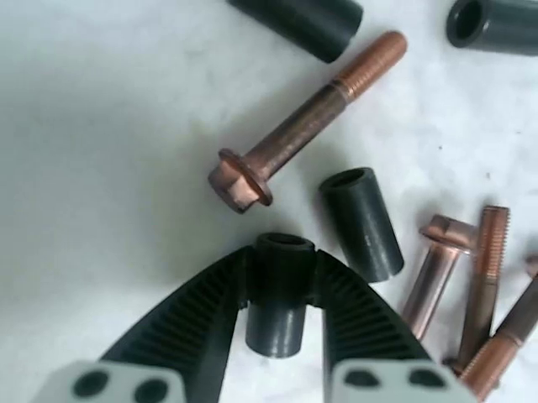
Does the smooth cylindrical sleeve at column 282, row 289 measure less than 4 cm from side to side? Yes
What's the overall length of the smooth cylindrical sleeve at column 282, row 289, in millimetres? Roughly 40 mm.
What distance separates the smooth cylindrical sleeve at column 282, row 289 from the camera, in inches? Close to 4.6 in.
